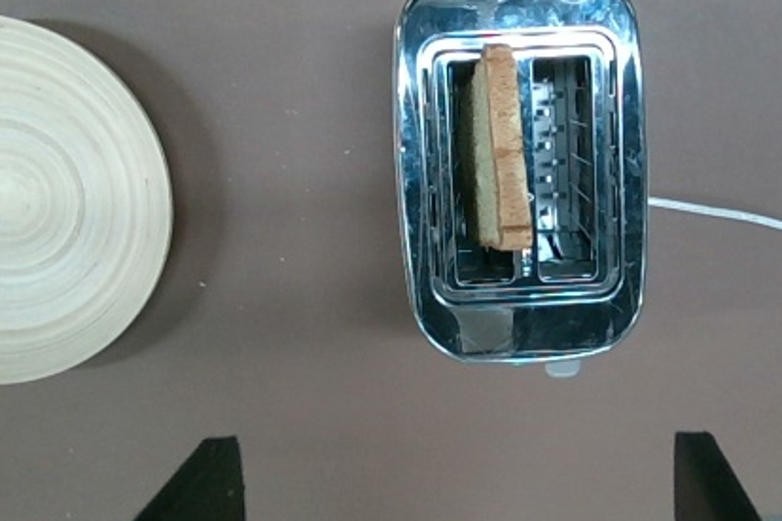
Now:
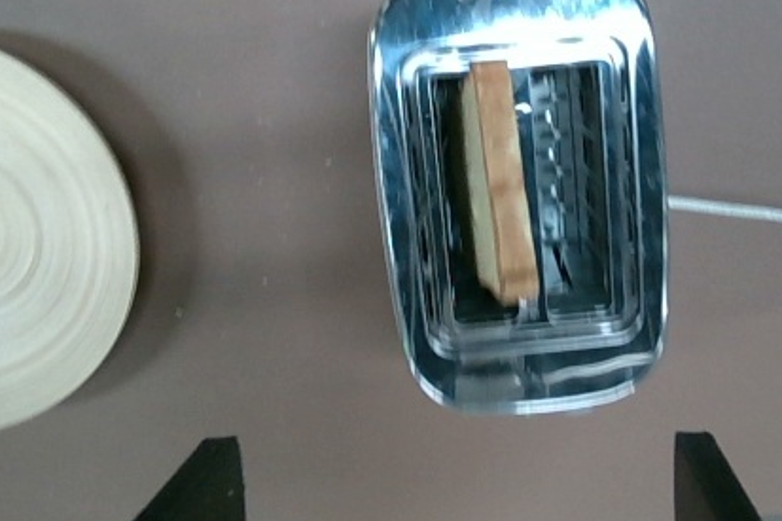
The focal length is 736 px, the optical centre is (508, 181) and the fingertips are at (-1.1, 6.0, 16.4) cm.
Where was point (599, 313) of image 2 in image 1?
[585, 279]
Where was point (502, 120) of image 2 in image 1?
[507, 95]
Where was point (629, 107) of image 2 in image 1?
[616, 95]
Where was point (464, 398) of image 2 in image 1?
[462, 347]
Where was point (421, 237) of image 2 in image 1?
[431, 202]
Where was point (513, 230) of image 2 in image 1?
[512, 190]
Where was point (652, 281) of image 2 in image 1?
[632, 247]
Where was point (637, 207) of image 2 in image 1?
[620, 183]
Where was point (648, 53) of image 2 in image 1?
[633, 49]
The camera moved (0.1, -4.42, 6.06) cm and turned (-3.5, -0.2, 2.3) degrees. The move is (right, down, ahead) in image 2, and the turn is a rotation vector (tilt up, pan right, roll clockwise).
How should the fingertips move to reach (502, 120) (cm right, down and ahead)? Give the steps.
Match in image 1: (507, 95)
Lens distortion: small
Corrected for the turn = (507, 95) rotated by (3.5, 0.2, -2.3) degrees = (505, 49)
Parallax in y = 49 − 120 = -71 px
Pixels from centre = 49 − 181 = -132 px
Depth = (focal length × move down − pixels from centre × move ahead) ÷ parallax = (736 × (-4.42) − (-132) × 6.06) ÷ (-71) = (-3253.12 − (-799.92)) ÷ (-71) = -2453.2 ÷ (-71) = 34.6 cm
Right of the camera = (x − centre x) × depth ÷ focal length = (502 − 508) × 34.6 ÷ 736 = -0.3 cm
Down from the camera = (y − centre y) × depth ÷ focal length = (120 − 181) × 34.6 ÷ 736 = -2.9 cm
Offset = (right, down, depth) − fingertips = (-0.3, -2.9, 34.6) − (-1.1, 6.0, 16.4) = (0.8, -8.9, 18.2) cm
If I closed now, would that point be between the fingertips? no
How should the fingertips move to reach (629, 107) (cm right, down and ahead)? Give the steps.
Match in image 1: (616, 95)
Lens distortion: small
Corrected for the turn = (616, 95) rotated by (3.5, 0.2, -2.3) degrees = (615, 45)
Parallax in y = 45 − 107 = -62 px
Pixels from centre = 45 − 181 = -136 px
Depth = (focal length × move down − pixels from centre × move ahead) ÷ parallax = (736 × (-4.42) − (-136) × 6.06) ÷ (-62) = (-3253.12 − (-824.16)) ÷ (-62) = -2428.96 ÷ (-62) = 39.2 cm
Right of the camera = (x − centre x) × depth ÷ focal length = (629 − 508) × 39.2 ÷ 736 = 6.4 cm
Down from the camera = (y − centre y) × depth ÷ focal length = (107 − 181) × 39.2 ÷ 736 = -3.9 cm
Offset = (right, down, depth) − fingertips = (6.4, -3.9, 39.2) − (-1.1, 6.0, 16.4) = (7.5, -9.9, 22.8) cm
If I closed now, would that point be between the fingertips? no
